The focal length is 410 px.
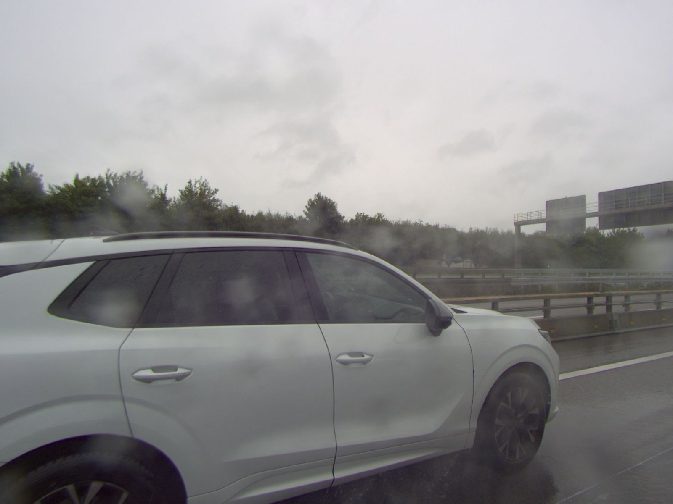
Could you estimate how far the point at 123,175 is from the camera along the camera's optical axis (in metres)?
34.4

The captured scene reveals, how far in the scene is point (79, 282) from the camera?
1801 mm

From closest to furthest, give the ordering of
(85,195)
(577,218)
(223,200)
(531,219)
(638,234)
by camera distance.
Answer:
(85,195) < (223,200) < (577,218) < (531,219) < (638,234)

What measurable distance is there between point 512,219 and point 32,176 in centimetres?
5368

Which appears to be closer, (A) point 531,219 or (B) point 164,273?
(B) point 164,273

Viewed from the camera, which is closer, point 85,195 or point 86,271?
point 86,271

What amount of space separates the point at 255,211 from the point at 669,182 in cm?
4340

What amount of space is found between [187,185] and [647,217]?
47213mm

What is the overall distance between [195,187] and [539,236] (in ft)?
167

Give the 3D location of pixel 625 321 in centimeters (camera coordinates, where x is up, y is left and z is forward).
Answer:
(-150, -653, 947)

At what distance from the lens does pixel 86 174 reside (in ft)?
112

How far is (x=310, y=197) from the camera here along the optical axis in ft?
149

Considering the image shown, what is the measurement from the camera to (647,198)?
44.4m

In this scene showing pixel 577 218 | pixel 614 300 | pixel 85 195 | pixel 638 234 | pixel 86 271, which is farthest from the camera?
pixel 638 234

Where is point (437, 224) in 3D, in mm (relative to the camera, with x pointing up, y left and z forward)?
(3930, -14850, 61245)

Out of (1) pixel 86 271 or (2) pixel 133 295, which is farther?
(2) pixel 133 295

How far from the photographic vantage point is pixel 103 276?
1.85 metres

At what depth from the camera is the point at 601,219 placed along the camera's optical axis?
4827 cm

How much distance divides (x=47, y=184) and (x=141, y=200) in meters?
7.10

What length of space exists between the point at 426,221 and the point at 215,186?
32.8 metres

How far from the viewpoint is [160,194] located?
117 feet

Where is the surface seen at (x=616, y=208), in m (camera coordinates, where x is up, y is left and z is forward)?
(4.62, -30.56, 45.74)

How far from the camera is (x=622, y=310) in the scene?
9345mm
